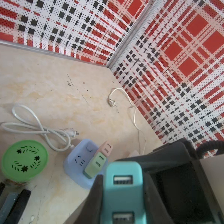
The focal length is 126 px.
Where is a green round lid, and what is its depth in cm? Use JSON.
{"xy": [24, 161], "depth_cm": 21.8}
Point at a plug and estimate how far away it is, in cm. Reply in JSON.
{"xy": [123, 192], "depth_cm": 7.6}
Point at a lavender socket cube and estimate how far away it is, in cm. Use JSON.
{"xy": [77, 161], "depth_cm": 29.8}
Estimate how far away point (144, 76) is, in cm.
78.2
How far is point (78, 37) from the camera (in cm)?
61.4
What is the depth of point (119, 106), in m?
0.635
